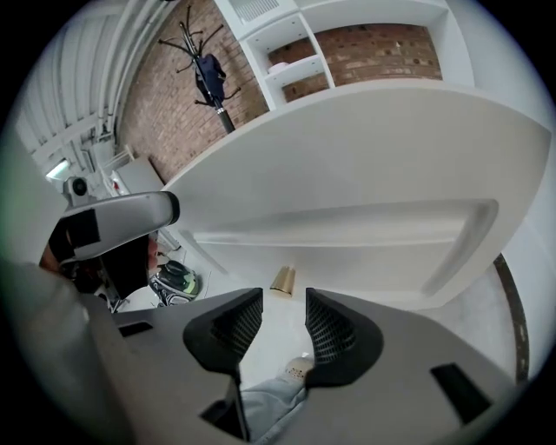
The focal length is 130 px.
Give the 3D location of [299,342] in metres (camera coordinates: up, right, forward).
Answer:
(-0.581, 0.101, 0.520)

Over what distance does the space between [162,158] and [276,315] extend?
229.7cm

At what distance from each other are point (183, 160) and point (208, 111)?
0.737m

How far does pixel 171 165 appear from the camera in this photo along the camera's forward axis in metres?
1.434

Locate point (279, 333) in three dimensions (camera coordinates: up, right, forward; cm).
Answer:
(-57.9, 0.3, 58.4)

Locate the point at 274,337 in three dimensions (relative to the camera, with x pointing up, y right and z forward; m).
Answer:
(-0.607, -0.020, 0.579)

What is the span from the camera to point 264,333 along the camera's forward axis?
614 millimetres

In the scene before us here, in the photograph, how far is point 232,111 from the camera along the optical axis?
80.7cm

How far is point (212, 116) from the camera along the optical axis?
0.862 meters

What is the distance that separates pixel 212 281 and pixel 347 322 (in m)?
1.167

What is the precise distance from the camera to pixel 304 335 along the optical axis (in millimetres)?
530

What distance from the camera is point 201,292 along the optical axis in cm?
94.6

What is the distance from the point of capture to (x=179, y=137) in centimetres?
109.5

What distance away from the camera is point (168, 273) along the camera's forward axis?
0.819 metres

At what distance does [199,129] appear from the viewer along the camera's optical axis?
982mm
